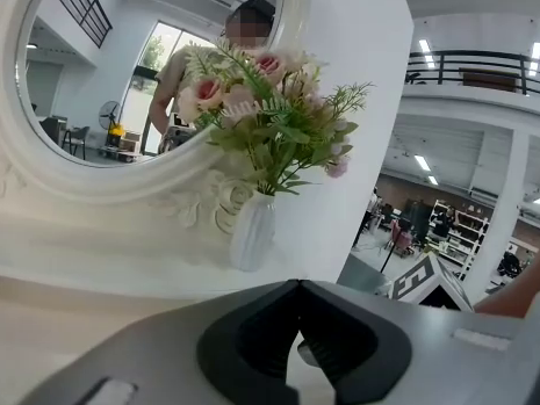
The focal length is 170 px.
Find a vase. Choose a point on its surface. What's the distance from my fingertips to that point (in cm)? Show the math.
Where the fingertips would meet: at (308, 277), depth ≈ 11.0 cm
Vase: at (251, 232), depth ≈ 23.9 cm
Forward = object depth − fingertip depth = 23.9 − 11.0 = 12.9 cm
Right of the fingertips ≈ -7.1 cm
Down from the fingertips ≈ -0.3 cm
Straight-line distance = √(forward² + right² + down²) = √(12.9² + (-7.1)² + (-0.3)²) = 14.7 cm
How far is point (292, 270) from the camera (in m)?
0.318
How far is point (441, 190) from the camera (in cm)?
389.9
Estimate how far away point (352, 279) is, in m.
1.952
